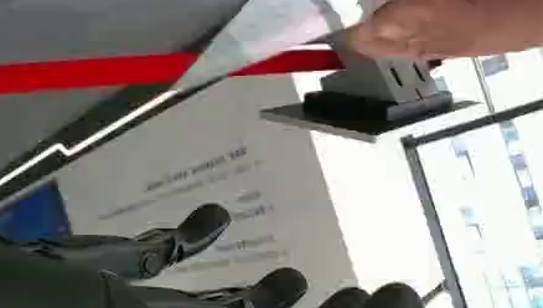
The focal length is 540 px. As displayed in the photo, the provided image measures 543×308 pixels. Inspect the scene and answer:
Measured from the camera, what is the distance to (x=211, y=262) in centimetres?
368.8

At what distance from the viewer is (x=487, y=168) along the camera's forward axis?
3635 mm

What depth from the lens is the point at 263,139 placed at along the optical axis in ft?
10.969

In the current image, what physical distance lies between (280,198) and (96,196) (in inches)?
74.63

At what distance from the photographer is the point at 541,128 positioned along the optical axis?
3407mm

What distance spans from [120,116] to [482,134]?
2.645 metres

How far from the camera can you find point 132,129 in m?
4.096

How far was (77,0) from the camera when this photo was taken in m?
2.402

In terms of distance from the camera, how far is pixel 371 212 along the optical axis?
10.732 feet

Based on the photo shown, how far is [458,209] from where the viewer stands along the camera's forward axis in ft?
12.432

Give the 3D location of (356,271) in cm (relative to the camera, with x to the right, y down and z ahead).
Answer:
(47.8, 66.1, 300.2)

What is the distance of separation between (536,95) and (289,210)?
1770 mm

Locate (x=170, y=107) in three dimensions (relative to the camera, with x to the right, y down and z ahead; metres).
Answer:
(-0.717, -0.329, 3.831)

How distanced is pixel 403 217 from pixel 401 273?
38.6 cm

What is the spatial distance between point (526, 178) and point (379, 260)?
46.24 inches

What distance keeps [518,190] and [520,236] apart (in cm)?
31.6

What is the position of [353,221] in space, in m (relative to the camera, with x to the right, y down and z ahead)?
(0.481, 0.396, 3.124)

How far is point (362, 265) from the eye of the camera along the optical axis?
3063 mm
